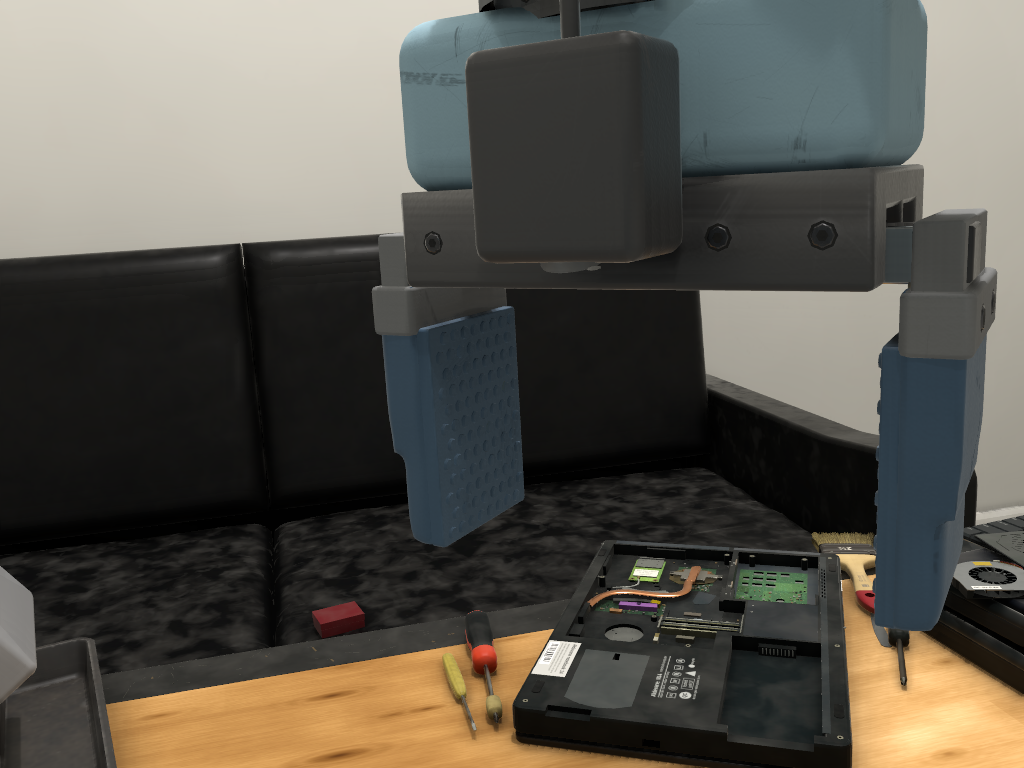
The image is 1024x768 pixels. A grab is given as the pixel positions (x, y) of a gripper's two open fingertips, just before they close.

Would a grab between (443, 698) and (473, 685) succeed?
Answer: Yes

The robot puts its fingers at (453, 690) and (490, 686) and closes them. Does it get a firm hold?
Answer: No

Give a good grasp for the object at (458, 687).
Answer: [[437, 691], [475, 684]]

